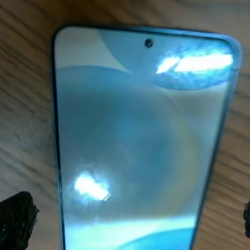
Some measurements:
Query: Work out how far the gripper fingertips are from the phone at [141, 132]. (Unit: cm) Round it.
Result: 3 cm
